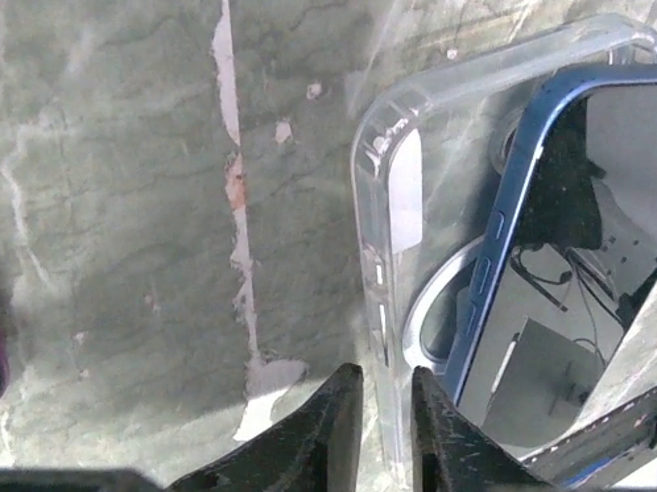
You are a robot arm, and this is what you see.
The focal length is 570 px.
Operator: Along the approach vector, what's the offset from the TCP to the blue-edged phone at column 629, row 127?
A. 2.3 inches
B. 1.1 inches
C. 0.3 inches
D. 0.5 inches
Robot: B.
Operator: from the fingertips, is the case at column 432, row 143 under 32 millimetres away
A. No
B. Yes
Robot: A.
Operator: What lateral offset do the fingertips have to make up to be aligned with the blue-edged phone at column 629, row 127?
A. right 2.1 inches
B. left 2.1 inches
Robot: A.
